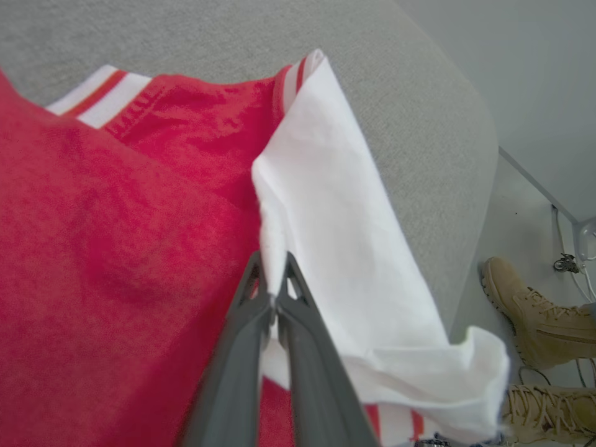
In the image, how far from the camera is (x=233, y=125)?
0.140 m

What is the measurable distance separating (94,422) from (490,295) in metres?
0.935

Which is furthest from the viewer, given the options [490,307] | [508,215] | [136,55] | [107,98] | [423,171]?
[508,215]

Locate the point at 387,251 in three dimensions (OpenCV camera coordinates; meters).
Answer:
(0.034, 0.011, 0.120)

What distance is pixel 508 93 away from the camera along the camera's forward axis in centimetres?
87.2

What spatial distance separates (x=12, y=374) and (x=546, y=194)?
4.616ft

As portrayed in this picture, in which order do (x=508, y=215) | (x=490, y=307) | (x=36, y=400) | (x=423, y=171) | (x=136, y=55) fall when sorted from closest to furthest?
1. (x=36, y=400)
2. (x=136, y=55)
3. (x=423, y=171)
4. (x=490, y=307)
5. (x=508, y=215)

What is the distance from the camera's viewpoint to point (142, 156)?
0.117m

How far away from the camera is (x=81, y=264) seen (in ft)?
0.331

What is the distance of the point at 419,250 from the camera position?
0.202 meters

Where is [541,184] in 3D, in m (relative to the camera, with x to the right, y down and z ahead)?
(0.831, -0.135, 1.074)

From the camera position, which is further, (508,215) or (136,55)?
(508,215)

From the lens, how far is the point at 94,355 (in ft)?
0.322

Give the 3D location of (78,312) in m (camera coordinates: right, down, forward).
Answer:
(-0.073, 0.030, 0.098)

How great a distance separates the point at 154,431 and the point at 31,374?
0.042m

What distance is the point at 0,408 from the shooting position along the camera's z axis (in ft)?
0.244

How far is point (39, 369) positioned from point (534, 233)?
4.298 ft

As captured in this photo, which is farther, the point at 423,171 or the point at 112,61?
the point at 423,171

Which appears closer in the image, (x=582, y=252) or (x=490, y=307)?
(x=490, y=307)

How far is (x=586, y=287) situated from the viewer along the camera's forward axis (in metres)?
1.065

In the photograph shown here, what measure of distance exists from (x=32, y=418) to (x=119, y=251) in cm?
5.2

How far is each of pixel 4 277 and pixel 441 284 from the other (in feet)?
0.728

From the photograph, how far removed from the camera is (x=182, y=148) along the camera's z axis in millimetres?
127
